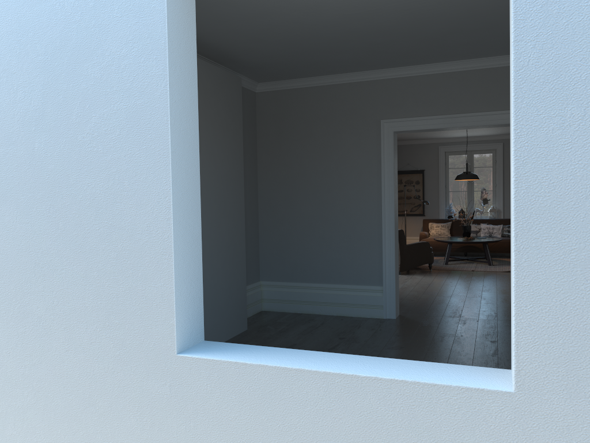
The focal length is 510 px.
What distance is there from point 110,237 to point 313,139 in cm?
415

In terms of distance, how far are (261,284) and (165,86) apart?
4524 mm

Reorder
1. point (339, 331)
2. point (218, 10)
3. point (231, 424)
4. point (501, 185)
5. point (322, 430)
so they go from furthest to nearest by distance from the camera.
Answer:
point (501, 185) > point (339, 331) > point (218, 10) > point (231, 424) > point (322, 430)

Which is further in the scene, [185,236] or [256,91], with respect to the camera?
[256,91]

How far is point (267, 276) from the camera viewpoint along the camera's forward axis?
624cm

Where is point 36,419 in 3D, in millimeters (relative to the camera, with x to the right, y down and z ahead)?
(-1127, 875, 2223)

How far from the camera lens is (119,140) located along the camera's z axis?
1999mm

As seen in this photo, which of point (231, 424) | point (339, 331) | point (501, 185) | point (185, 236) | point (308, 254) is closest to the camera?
point (231, 424)

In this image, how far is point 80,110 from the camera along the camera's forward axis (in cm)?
206

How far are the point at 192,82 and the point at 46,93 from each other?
24.6 inches

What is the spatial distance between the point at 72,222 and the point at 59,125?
403 millimetres

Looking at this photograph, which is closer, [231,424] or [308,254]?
[231,424]

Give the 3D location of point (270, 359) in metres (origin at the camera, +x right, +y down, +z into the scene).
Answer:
(-0.09, 0.51, 1.86)

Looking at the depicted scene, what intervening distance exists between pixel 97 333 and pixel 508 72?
4700 mm

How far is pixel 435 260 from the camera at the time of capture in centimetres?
1055

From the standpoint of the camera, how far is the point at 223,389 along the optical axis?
6.14 feet

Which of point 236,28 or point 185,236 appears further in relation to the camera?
point 236,28

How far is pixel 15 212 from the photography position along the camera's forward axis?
222 centimetres

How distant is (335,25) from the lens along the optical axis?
4104 millimetres

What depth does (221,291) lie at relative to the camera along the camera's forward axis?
484cm

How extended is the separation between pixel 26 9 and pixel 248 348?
5.53 ft

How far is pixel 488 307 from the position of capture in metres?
6.15

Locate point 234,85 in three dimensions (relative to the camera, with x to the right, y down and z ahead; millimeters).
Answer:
(-602, -1328, 5105)
